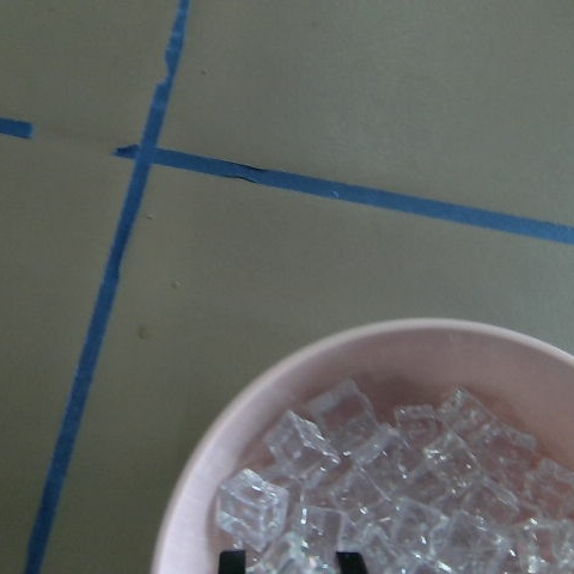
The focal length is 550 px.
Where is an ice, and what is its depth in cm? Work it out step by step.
Pixel: (251, 505)
Opposite edges: (220, 491), (283, 527)
Size in the image = sqrt((283 - 220)^2 + (527 - 491)^2) = 73 px
Real size: about 3.1 cm
Depth = focal length * real size / size in the image = 550 * 3.1 / 73 = 23.4 cm
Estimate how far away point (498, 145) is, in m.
0.317
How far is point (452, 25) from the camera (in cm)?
33.3
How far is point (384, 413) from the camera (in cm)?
26.0
